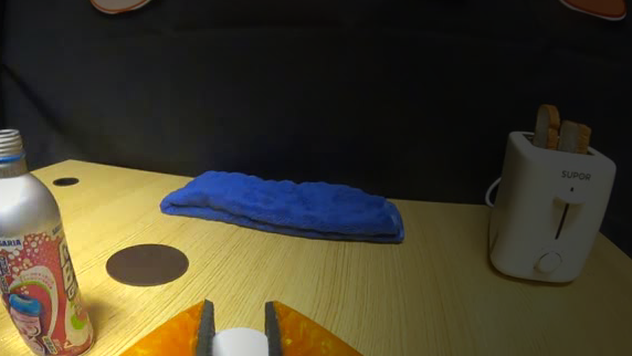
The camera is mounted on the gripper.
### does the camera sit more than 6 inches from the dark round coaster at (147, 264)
Yes.

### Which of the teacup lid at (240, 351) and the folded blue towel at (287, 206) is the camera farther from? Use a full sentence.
Comparing how far the teacup lid at (240, 351) and the folded blue towel at (287, 206) are from the camera, the farther is the folded blue towel.

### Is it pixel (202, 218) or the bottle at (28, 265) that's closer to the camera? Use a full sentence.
Comparing pixel (202, 218) with the bottle at (28, 265), the nearer to the camera is the bottle at (28, 265).

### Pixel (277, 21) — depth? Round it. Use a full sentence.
The camera sees pixel (277, 21) at a depth of 22 inches.

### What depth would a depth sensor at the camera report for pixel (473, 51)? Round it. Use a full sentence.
Pixel (473, 51) appears at a camera distance of 20 inches.

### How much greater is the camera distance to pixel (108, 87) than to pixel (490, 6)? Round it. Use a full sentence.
Taking pixel (490, 6) as the reference, pixel (108, 87) is farther away by 10 inches.

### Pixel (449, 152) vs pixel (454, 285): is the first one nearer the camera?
No.

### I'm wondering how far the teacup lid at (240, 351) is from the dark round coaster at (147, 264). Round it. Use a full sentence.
The estimated distance from the teacup lid at (240, 351) to the dark round coaster at (147, 264) is 13 inches.

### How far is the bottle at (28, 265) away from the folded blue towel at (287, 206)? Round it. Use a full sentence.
The estimated distance from the folded blue towel at (287, 206) to the bottle at (28, 265) is 16 inches.

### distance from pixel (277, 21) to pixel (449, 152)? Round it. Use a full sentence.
The straight-line distance between pixel (277, 21) and pixel (449, 152) is 16 inches.

